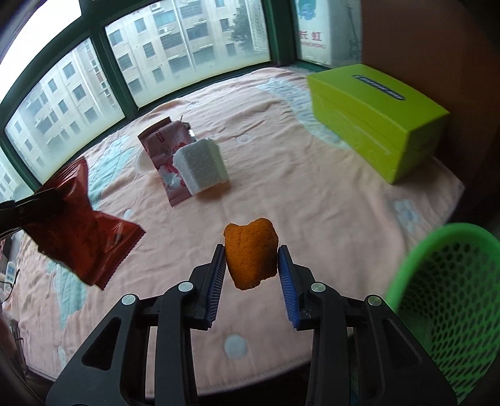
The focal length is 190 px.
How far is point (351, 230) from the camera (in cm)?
18.6
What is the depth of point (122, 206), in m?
0.281
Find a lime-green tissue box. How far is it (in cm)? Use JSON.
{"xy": [387, 121], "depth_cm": 16.3}
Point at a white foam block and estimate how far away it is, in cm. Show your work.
Location: (198, 162)
Edges: (180, 174), (221, 156)
Size in the image = √((221 - 180)² + (174 - 156)²) = 45 px
True size ≈ 5.9 cm
Depth = focal length × true size / size in the image = 190 × 5.9 / 45 = 24.9 cm
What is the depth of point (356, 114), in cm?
21.2
